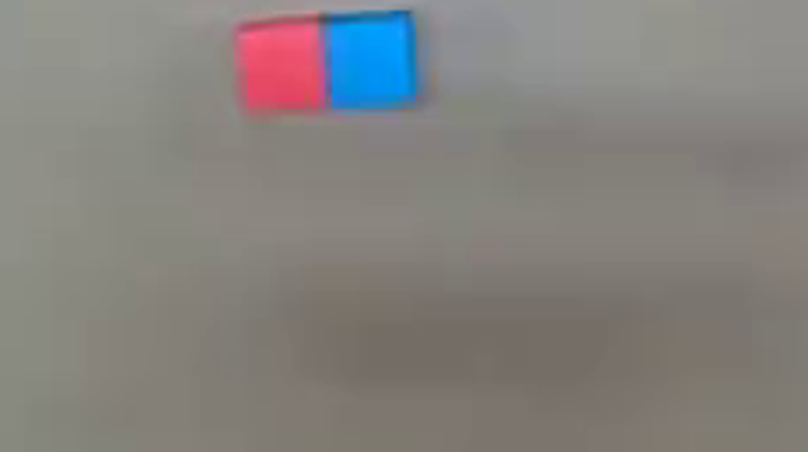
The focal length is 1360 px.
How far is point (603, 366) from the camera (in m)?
0.61
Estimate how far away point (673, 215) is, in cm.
60.0
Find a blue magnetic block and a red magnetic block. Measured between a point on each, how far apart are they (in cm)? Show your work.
Blue magnetic block: at (369, 43), depth ≈ 55.5 cm
Red magnetic block: at (281, 50), depth ≈ 56.9 cm
Difference across the image ≈ 3.8 cm
Depth difference = 56.9 − 55.5 = 1.4 cm
Total distance = √(difference across the image² + depth difference²) = √(3.8² + 1.4²) = 4.0 cm
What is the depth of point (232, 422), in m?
0.62
